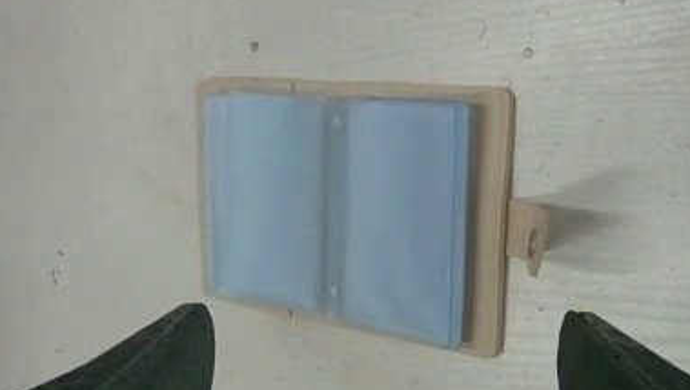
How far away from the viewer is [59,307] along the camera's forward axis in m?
0.471

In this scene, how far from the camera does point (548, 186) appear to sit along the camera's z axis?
0.287 metres

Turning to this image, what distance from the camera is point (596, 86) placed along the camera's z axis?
274 mm

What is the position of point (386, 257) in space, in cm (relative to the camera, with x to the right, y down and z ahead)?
(1.8, 2.6, 32.5)

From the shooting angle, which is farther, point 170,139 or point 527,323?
point 170,139

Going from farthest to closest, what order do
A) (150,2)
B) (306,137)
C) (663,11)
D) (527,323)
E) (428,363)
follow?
(150,2) > (306,137) > (428,363) > (527,323) > (663,11)

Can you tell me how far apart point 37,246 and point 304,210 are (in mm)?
205

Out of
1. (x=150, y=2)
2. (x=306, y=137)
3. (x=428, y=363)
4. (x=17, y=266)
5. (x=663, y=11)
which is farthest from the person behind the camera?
(x=17, y=266)

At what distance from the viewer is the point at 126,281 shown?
16.99 inches

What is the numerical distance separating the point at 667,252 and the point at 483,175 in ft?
0.241

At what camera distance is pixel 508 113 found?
29.3 cm

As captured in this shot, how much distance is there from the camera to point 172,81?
1.299 feet

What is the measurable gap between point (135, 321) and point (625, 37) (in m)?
0.293

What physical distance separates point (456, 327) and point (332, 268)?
2.53 inches

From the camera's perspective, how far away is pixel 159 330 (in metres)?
0.127

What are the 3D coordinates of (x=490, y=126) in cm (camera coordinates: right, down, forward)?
(5.6, -2.6, 29.8)

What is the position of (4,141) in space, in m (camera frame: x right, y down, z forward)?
(-0.201, -0.031, 0.483)

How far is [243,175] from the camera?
1.223 ft

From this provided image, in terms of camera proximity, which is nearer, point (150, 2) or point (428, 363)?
point (428, 363)

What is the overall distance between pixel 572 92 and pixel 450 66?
5.1 centimetres

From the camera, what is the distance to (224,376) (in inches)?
15.57

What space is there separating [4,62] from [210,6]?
0.167 m
